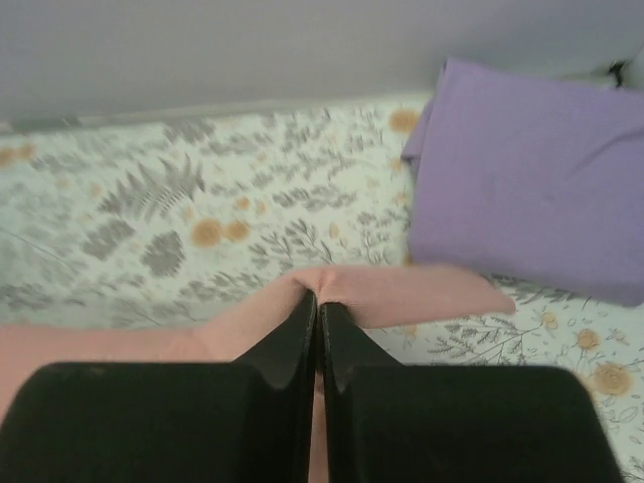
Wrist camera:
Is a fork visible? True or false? false
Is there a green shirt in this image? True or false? false
